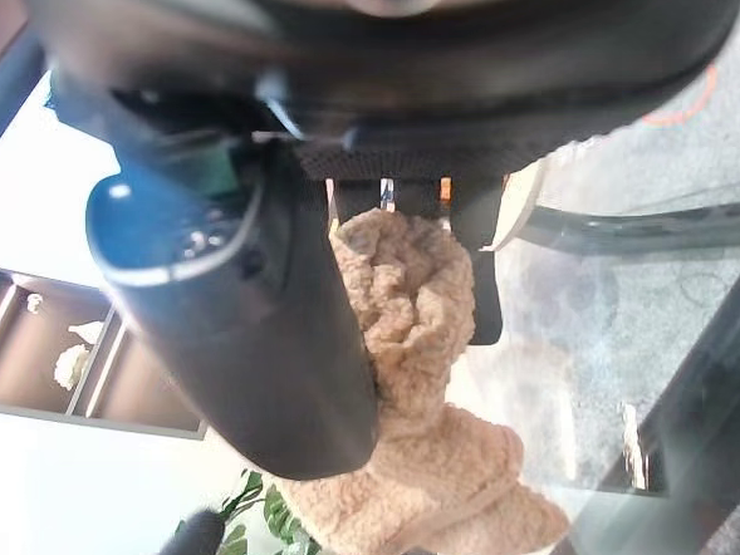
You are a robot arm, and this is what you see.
Camera distance of the point at x=307, y=466? Tell me briefly.
Answer: That's 3.1 inches.
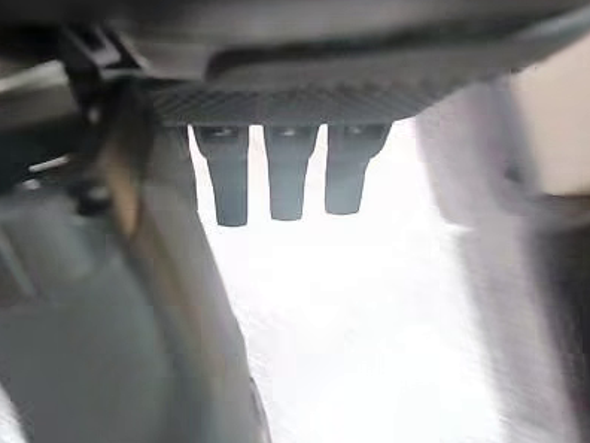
Camera distance of the point at x=119, y=422? Tell me briefly.
Answer: That's 2.5 inches.
